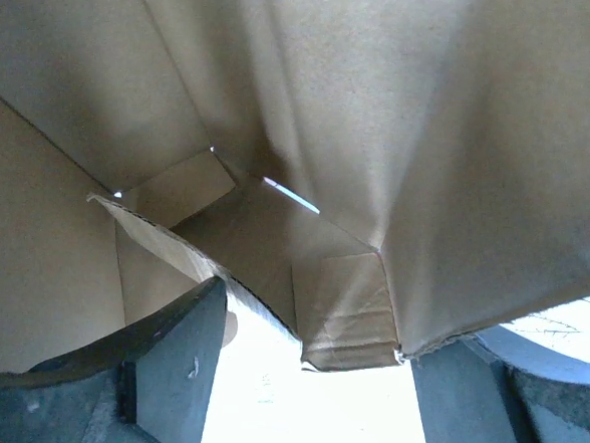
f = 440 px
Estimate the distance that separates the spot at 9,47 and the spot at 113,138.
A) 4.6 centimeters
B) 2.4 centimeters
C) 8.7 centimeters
A)
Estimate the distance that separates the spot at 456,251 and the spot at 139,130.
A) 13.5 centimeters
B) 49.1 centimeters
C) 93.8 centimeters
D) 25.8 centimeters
A)
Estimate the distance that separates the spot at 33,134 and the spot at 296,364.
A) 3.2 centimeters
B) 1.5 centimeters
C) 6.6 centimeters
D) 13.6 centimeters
D)
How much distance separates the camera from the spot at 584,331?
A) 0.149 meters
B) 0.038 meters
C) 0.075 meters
A)
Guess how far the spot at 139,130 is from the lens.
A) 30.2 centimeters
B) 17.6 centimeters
B)
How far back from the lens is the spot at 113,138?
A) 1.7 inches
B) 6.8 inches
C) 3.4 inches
B)
